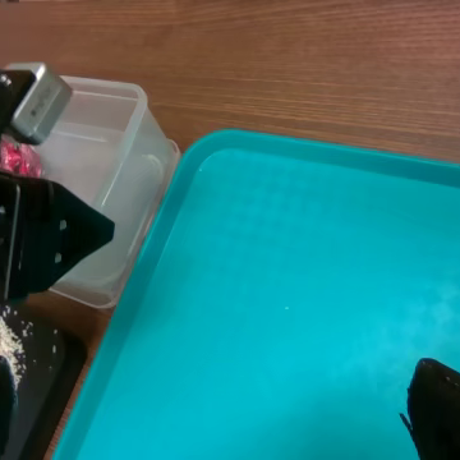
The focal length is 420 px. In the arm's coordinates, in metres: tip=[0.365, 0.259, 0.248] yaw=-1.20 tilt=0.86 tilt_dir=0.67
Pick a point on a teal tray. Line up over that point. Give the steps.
Teal tray: pixel (341, 256)
Going straight down, the gripper lands at: (316, 392)
Gap right in the picture ≈ 0.030 m
Gap up in the picture ≈ 0.107 m
Picture right, in the arm's axes = (cos(yaw), sin(yaw)) = (cos(-1.20), sin(-1.20)) = (0.362, -0.932)
Picture up, in the arm's axes = (-sin(yaw), cos(yaw)) = (0.932, 0.362)
Move = gap right · picture right + gap up · picture up = 0.030 · (0.362, -0.932) + 0.107 · (0.932, 0.362) = (0.111, 0.011) m
Goal = tip + move = (0.365, 0.259) + (0.111, 0.011) = (0.476, 0.270) m
Length of the move = √(0.111² + 0.011²) = 0.112 m
Lined up already (within 0.02 m)? 0.112 ≥ 0.02, so no
